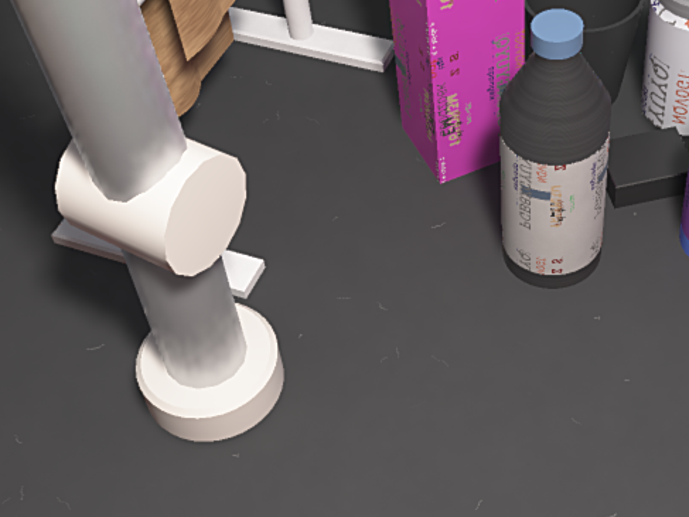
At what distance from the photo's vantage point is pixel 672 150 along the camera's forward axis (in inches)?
34.79

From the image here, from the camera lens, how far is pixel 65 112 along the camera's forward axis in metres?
0.608

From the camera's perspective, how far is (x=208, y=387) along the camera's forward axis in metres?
0.781

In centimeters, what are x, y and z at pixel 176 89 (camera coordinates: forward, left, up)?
(89.3, 12.1, 12.1)

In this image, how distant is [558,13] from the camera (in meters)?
0.721

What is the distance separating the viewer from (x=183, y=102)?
90.6 cm

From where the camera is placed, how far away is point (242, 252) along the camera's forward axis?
2.943ft

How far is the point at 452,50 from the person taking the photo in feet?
2.717

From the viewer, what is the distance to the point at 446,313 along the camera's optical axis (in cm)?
84.1

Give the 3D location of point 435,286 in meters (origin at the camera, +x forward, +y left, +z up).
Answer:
(0.857, -0.063, -0.020)
